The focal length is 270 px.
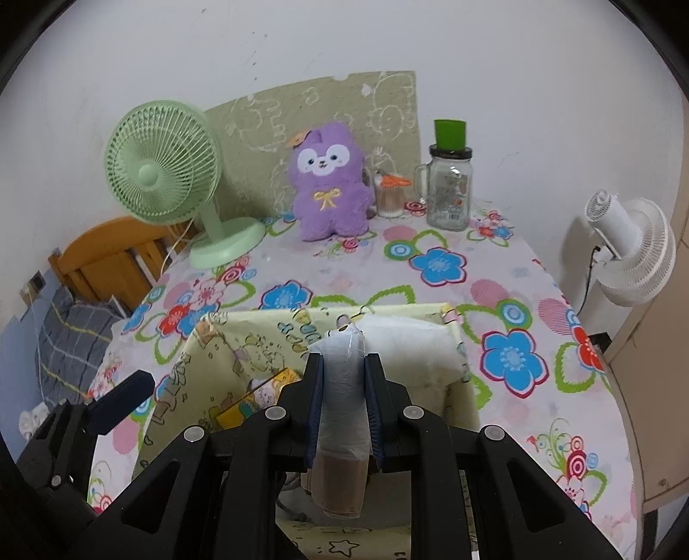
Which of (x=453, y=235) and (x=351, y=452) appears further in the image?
(x=453, y=235)

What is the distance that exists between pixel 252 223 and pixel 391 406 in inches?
20.53

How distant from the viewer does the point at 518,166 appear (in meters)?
0.45

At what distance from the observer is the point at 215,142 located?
311 millimetres

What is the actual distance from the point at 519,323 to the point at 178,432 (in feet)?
1.16

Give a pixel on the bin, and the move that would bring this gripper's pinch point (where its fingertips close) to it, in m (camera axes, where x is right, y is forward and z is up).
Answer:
(457, 388), offset (0.063, 0.004, -0.016)

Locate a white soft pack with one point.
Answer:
(409, 345)

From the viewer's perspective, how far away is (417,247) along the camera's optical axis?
1.330 feet

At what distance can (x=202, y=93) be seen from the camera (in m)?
0.38

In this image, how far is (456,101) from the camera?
15.23 inches

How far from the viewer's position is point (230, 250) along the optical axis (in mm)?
463

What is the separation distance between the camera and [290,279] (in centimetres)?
39.2

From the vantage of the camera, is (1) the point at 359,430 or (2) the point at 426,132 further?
(2) the point at 426,132

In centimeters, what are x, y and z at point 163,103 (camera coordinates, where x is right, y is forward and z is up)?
(-25.2, 23.5, 27.1)

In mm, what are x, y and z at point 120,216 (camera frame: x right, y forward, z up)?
(-666, 564, 235)

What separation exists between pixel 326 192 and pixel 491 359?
350 mm

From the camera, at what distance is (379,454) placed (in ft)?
0.23

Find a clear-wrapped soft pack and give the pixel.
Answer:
(342, 414)

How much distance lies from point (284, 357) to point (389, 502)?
0.15 meters

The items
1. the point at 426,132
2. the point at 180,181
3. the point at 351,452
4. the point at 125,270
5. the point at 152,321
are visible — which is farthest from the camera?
the point at 125,270
